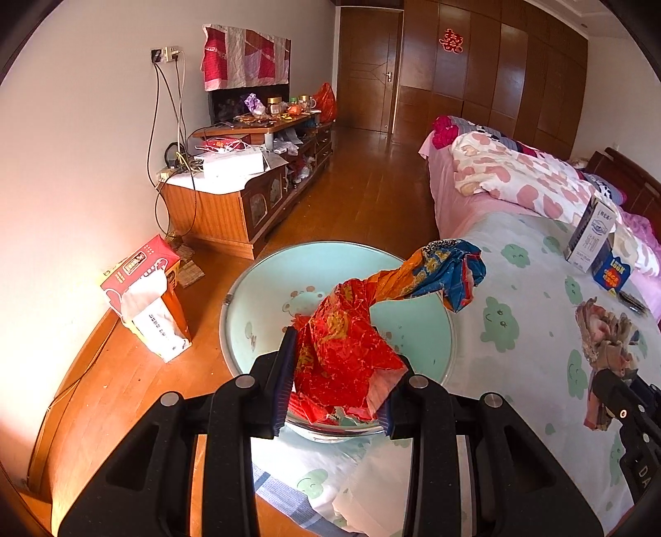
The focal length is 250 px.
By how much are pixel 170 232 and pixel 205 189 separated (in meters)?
0.408

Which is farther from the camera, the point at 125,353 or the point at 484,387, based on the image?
the point at 125,353

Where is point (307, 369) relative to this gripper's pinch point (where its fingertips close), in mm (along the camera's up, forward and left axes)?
(-2, -41, 8)

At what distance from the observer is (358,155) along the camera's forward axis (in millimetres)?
2465

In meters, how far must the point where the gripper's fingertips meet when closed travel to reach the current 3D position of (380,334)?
0.253

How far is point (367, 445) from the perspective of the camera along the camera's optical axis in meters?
0.312

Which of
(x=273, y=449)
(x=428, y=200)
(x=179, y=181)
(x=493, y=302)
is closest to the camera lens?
(x=493, y=302)

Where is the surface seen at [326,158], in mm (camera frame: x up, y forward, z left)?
(968, 2035, 37)

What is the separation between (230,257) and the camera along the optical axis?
1182 millimetres

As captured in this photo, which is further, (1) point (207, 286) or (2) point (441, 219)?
(2) point (441, 219)

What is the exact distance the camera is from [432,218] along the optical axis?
1585 mm

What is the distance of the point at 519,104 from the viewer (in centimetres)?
203.3

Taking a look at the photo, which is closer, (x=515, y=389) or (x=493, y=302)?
(x=515, y=389)

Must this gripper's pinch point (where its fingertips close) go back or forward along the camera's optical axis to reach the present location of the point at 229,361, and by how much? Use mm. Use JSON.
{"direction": "forward", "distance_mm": 53}

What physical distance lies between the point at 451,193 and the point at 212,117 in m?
1.212

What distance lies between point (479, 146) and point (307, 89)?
2.273 metres

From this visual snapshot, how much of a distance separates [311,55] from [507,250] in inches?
124.31

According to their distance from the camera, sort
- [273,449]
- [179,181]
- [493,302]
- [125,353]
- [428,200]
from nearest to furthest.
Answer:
[493,302] < [273,449] < [125,353] < [179,181] < [428,200]

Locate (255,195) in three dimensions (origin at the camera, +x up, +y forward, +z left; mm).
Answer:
(333, 1044, 330)

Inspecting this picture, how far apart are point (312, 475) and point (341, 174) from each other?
204.8 centimetres

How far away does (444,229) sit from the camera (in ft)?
3.834

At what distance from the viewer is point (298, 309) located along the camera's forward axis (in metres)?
0.358

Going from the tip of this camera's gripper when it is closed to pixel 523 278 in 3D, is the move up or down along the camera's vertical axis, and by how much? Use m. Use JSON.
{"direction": "up", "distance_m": 0.026}

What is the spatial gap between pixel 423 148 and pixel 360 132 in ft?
5.181

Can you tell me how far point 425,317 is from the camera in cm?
26.8

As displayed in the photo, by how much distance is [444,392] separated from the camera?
69mm

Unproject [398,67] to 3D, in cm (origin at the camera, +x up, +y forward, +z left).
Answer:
(267.1, 244.9, -88.1)
